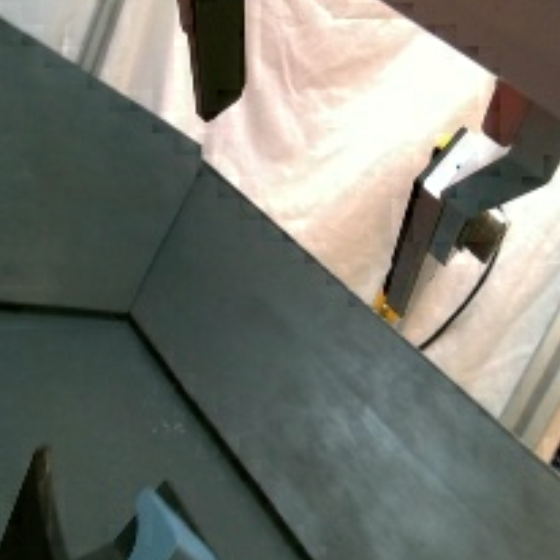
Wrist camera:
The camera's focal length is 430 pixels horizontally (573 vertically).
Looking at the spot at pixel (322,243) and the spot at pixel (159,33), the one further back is the spot at pixel (159,33).
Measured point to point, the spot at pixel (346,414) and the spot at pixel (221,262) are 207 millimeters apart.
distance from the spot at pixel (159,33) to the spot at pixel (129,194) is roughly 508 millimeters
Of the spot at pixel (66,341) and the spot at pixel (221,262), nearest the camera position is the spot at pixel (66,341).
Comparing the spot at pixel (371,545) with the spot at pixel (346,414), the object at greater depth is the spot at pixel (346,414).
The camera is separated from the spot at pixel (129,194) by 501 millimeters.
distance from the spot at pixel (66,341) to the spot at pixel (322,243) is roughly 373 millimeters
